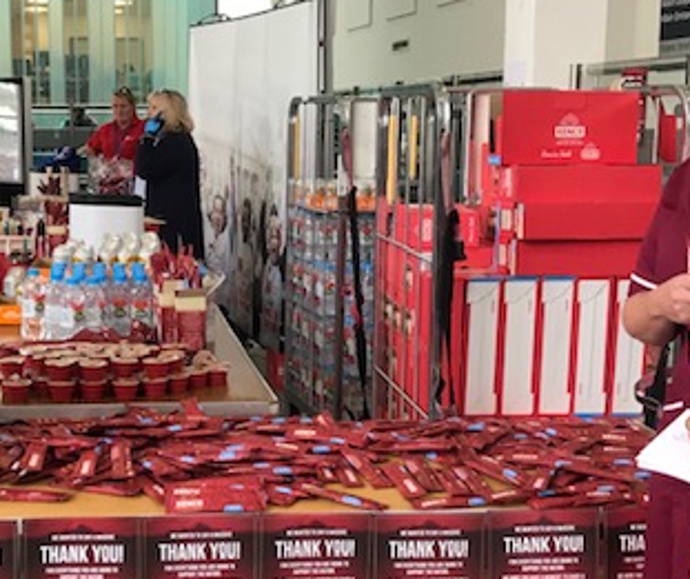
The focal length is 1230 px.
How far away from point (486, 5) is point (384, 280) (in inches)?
221

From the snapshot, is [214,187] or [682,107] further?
[214,187]

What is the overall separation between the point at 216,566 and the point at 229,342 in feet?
6.22

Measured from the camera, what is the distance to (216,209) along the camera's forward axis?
989 centimetres

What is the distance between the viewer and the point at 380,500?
236cm

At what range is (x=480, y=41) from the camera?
386 inches

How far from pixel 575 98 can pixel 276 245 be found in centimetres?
378

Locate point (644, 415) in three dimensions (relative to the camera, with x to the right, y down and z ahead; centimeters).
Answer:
(80, 34, 334)

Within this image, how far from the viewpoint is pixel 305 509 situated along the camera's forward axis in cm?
231

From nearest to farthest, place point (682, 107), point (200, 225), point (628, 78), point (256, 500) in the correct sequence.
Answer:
point (256, 500) < point (682, 107) < point (628, 78) < point (200, 225)

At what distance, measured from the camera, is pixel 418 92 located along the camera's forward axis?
4338mm

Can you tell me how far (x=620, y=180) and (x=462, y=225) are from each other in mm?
481

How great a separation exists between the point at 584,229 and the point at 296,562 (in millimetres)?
1693

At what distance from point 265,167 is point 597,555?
19.8 feet

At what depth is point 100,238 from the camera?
4.74 metres

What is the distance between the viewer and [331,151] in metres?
6.33

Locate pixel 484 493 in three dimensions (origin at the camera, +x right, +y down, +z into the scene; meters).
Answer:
(0.27, 0.40, 2.39)

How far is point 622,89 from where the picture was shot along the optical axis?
4.27 metres

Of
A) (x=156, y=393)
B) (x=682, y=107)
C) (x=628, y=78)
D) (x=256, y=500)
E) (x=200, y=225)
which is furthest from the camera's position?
(x=200, y=225)

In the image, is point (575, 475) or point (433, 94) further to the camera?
point (433, 94)

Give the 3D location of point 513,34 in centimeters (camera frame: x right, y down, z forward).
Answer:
(81, -123, 605)

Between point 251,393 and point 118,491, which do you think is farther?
point 251,393

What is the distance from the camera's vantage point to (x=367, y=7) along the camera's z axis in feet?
42.6
